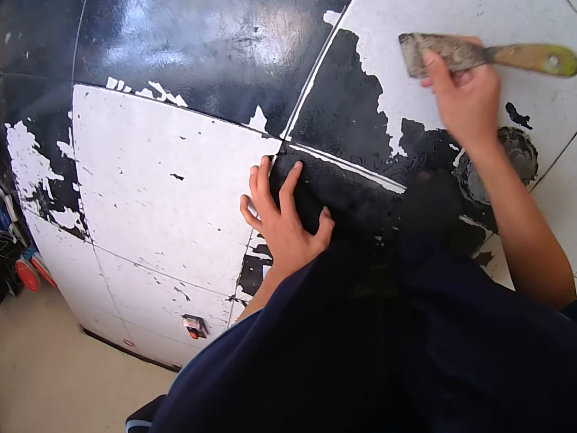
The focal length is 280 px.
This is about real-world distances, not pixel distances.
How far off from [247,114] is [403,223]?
28.4 cm

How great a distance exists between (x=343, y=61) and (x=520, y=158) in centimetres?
28.6

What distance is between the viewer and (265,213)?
0.391 m

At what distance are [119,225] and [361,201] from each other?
19.82 inches

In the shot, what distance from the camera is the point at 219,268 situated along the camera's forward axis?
56.9 centimetres

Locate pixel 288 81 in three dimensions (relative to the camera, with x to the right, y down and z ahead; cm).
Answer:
(-0.7, -16.3, 31.6)

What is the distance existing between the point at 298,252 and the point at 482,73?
31.4 centimetres

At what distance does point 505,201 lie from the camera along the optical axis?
0.233 metres

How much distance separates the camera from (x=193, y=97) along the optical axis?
34.3 cm

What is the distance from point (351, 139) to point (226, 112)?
0.170m

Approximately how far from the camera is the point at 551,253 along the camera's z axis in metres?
0.211

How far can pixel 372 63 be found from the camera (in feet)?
0.936

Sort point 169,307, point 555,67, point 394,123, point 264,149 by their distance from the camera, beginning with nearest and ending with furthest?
point 555,67, point 394,123, point 264,149, point 169,307

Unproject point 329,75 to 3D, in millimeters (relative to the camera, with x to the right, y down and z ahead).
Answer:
(41, -169, 304)

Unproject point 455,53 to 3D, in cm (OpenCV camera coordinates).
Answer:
(15.7, -17.2, 21.4)

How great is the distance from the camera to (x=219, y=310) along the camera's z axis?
684 millimetres

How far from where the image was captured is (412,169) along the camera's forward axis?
0.366 metres

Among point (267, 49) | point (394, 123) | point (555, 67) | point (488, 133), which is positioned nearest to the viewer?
point (555, 67)

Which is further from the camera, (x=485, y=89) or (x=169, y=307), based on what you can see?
(x=169, y=307)

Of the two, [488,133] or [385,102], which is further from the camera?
[385,102]

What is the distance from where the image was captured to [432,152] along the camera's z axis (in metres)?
0.346

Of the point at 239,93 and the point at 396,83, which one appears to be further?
the point at 239,93

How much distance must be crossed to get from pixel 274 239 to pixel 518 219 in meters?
0.317
